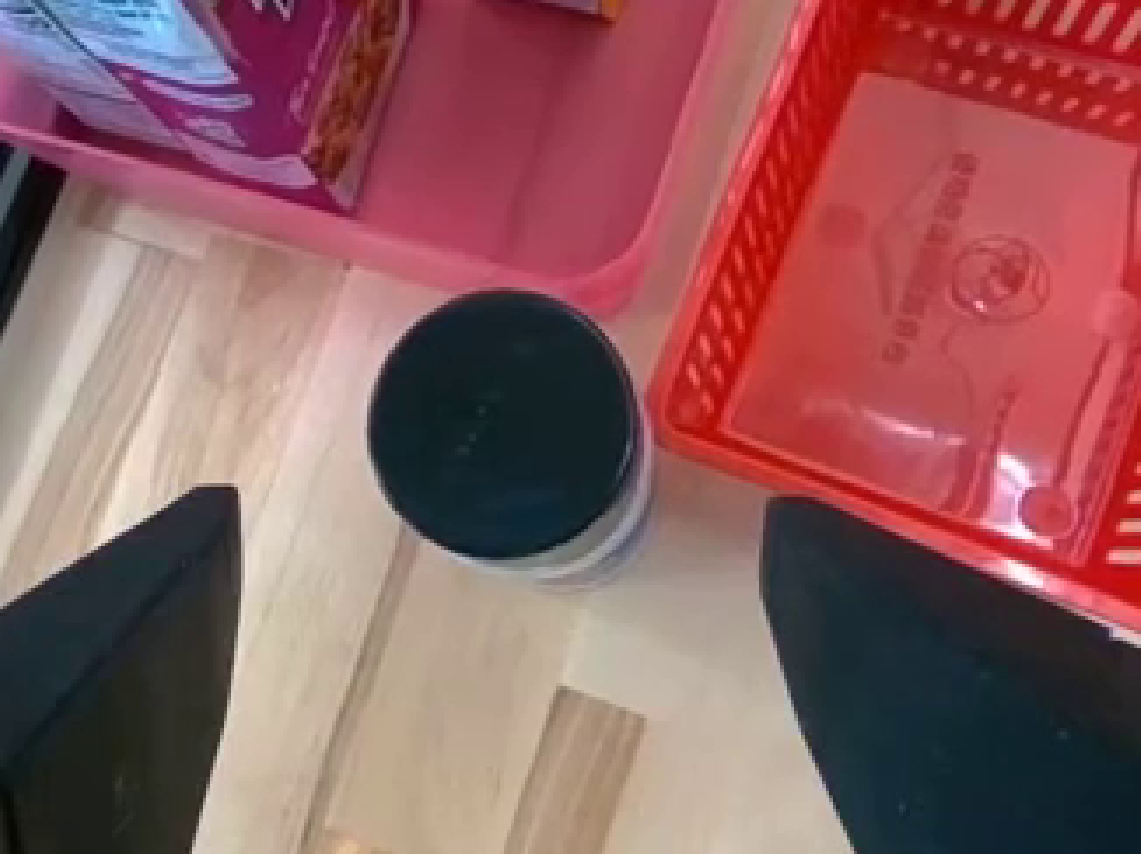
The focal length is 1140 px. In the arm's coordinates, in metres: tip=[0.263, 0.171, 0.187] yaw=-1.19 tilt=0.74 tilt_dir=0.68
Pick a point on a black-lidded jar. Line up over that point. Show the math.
Black-lidded jar: pixel (512, 456)
Spot straight below the gripper: (643, 666)
Offset right in the image ≈ -0.012 m
Offset up in the image ≈ 0.025 m
Image right, in the arm's axes = (cos(yaw), sin(yaw)) = (cos(-1.19), sin(-1.19)) = (0.372, -0.928)
Image up, in the arm's axes = (-sin(yaw), cos(yaw)) = (0.928, 0.372)
Move = offset right × image right + offset up × image up = -0.012 × (0.372, -0.928) + 0.025 × (0.928, 0.372) = (0.019, 0.020) m
New position = tip + move = (0.263, 0.171) + (0.019, 0.020) = (0.282, 0.191) m
Distance to move = √(0.019² + 0.020²) = 0.028 m
Lined up already (within 0.02 m)? 0.028 ≥ 0.02, so no
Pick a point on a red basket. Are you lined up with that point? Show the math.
Red basket: pixel (1009, 334)
Spot straight below the gripper: (643, 666)
Offset right in the image ≈ 0.092 m
Offset up in the image ≈ 0.075 m
Image right, in the arm's axes = (cos(yaw), sin(yaw)) = (cos(-1.19), sin(-1.19)) = (0.372, -0.928)
Image up, in the arm's axes = (-sin(yaw), cos(yaw)) = (0.928, 0.372)
Move = offset right × image right + offset up × image up = 0.092 × (0.372, -0.928) + 0.075 × (0.928, 0.372) = (0.104, -0.057) m
New position = tip + move = (0.263, 0.171) + (0.104, -0.057) = (0.367, 0.114) m
Distance to move = √(0.104² + (-0.057)²) = 0.119 m
Lined up (within 0.02 m)? 0.119 ≥ 0.02, so no
